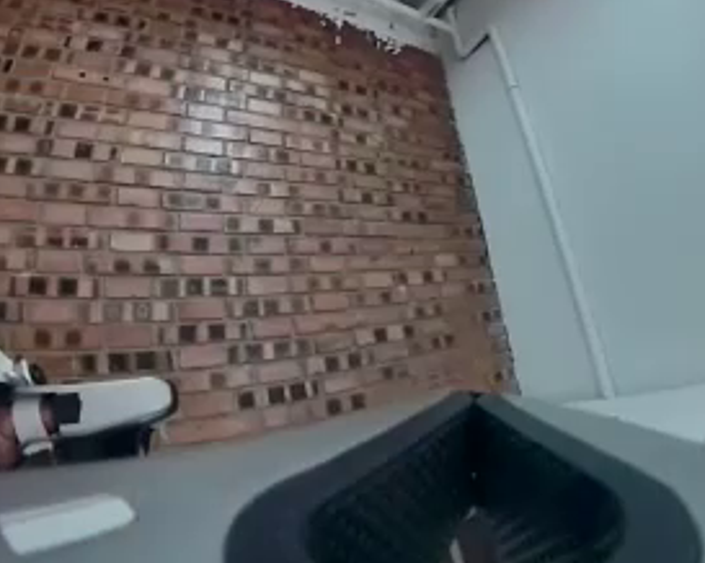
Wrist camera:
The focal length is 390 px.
In this image, the depth of the surface at 370,360 is roughly 125 cm.
The camera's distance to the surface at 538,282 comes out to 135 cm.
The surface at 695,231 lies at roughly 80 cm from the camera.
The surface at 269,102 lies at a distance from the surface at 370,360 of about 92 cm.
